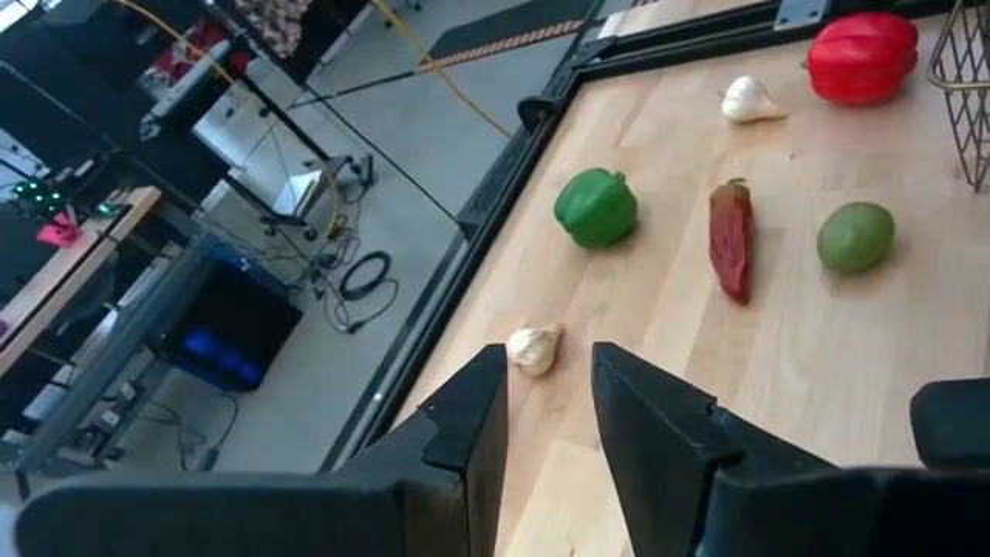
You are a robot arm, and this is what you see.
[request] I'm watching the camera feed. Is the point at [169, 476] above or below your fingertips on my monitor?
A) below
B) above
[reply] A
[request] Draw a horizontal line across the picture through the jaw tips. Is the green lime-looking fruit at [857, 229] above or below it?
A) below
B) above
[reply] B
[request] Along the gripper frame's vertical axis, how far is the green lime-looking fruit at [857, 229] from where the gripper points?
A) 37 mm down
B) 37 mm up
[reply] A
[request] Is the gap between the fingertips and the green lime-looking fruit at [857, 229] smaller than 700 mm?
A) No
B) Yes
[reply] B
